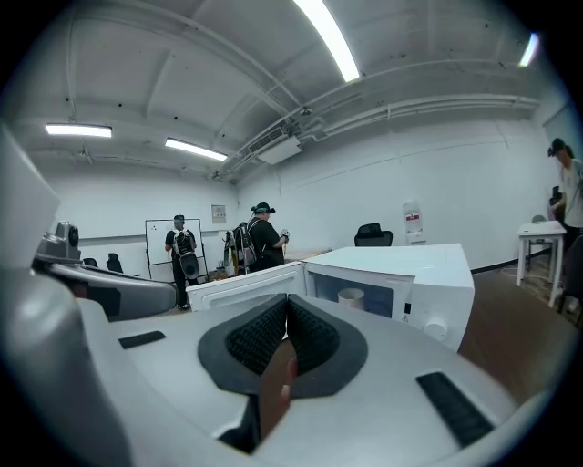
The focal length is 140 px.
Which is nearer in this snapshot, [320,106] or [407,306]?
[407,306]

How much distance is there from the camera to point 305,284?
18.17 inches

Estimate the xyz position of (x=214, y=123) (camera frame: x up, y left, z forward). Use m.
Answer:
(2.123, 1.503, 2.126)

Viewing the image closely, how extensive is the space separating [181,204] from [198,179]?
2.932ft

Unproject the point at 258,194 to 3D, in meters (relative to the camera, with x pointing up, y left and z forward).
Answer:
(1.019, 0.911, 3.800)

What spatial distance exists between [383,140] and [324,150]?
116.5 centimetres

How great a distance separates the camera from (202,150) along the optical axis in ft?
6.899

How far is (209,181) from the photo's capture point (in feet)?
11.804

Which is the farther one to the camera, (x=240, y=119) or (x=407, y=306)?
(x=240, y=119)

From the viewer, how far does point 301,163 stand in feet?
9.699

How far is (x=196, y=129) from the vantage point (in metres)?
2.105

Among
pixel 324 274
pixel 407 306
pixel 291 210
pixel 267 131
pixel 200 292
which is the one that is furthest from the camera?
pixel 291 210

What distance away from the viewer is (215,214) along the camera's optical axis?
12.106 ft

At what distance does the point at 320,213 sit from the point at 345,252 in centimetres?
236.4

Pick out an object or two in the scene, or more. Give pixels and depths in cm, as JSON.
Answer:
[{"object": "cup", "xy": [351, 298], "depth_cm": 38.2}]

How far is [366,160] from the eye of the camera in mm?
2183

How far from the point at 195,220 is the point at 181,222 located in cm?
34.4

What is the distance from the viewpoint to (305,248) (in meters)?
3.026
